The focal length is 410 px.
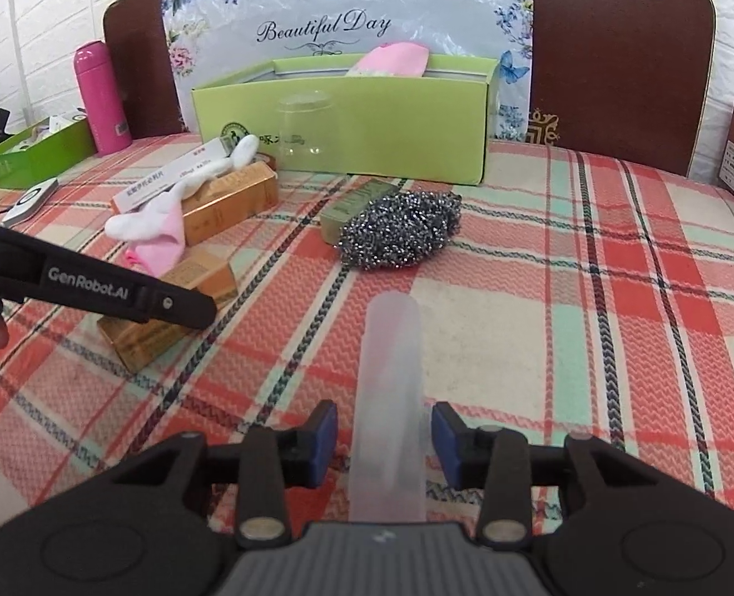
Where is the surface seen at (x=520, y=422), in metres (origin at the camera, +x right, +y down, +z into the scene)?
(0.066, 0.054, 0.164)

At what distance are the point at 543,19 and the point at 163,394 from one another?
0.47m

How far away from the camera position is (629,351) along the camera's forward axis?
0.19 meters

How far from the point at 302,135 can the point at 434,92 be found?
0.406ft

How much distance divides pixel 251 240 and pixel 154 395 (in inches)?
5.42

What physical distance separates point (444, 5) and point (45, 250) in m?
0.43

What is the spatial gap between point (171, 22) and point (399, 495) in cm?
62.8

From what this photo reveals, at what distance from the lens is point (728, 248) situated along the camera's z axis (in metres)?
0.24

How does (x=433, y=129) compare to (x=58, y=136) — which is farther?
(x=58, y=136)

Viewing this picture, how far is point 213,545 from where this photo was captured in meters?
0.05

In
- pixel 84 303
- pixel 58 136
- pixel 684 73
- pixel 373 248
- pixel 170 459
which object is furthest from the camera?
pixel 58 136

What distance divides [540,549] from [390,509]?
73mm

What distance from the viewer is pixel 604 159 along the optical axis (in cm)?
36.7

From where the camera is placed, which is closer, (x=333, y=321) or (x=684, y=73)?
(x=333, y=321)

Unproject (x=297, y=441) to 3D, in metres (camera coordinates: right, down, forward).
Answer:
(-0.017, 0.035, 0.095)

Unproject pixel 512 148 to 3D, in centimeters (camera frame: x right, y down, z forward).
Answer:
(15.0, -15.7, 39.0)

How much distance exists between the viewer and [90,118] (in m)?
0.52

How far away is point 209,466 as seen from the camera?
82mm

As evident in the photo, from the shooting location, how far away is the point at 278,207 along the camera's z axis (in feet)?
1.04

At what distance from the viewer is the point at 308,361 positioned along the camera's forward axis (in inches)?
7.78

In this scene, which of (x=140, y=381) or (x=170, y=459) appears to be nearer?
(x=170, y=459)

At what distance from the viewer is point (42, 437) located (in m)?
0.16

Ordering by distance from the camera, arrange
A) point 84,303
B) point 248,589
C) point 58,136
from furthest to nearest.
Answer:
1. point 58,136
2. point 84,303
3. point 248,589
